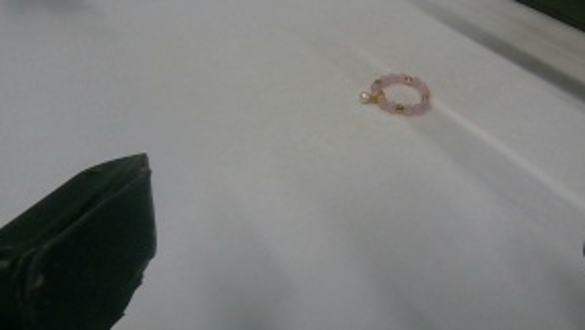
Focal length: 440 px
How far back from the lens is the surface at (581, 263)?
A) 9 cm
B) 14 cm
B
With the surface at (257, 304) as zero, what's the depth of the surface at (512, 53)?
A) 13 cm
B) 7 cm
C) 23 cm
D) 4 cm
B
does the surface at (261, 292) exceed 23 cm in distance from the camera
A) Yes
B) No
B
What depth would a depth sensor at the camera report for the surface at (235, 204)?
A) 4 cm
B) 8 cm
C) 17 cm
C
